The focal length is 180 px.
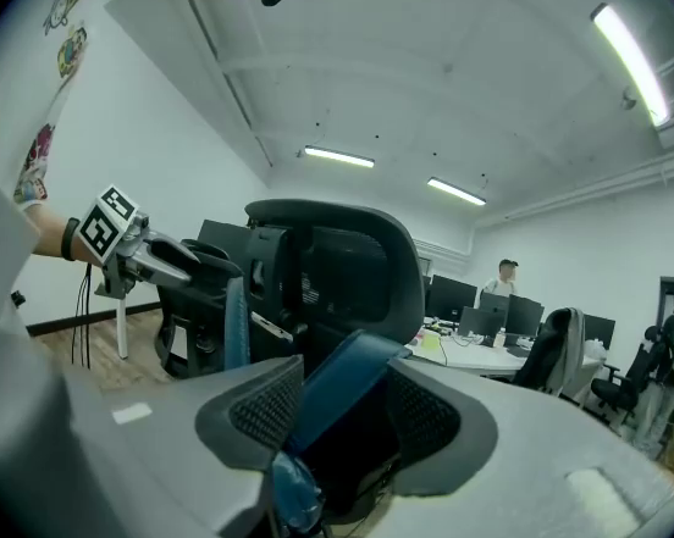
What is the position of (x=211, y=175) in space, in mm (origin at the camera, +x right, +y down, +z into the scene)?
(-1912, -1430, 2344)

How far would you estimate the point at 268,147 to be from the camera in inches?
132.89

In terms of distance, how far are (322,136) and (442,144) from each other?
199.6cm

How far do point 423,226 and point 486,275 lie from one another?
1.673 metres

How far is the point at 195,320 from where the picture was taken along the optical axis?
0.732 m

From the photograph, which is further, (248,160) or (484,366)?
(248,160)

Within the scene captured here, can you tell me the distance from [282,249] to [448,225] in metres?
4.415

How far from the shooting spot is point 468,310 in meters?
1.274

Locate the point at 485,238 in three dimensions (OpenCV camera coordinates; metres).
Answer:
(3.148, -0.662, 3.241)

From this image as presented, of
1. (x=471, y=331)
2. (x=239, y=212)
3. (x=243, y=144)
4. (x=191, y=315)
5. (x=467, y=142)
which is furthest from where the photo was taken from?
(x=239, y=212)

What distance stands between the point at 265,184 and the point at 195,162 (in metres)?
2.058

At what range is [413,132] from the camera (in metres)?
2.249

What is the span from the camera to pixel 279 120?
2610mm

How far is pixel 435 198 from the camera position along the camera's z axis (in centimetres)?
364.1

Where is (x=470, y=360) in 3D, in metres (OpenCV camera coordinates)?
(0.725, 0.500, 0.803)

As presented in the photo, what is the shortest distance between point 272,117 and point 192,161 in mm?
1564

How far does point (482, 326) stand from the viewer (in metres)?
1.226

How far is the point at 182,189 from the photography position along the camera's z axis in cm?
192.2

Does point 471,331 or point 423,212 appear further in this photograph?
point 423,212

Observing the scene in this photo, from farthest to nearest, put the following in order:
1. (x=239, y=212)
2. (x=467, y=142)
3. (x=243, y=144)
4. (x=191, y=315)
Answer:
1. (x=239, y=212)
2. (x=243, y=144)
3. (x=467, y=142)
4. (x=191, y=315)

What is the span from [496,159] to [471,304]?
238.6cm

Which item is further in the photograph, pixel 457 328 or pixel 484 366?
pixel 457 328

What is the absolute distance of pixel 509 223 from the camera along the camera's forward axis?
2623 millimetres
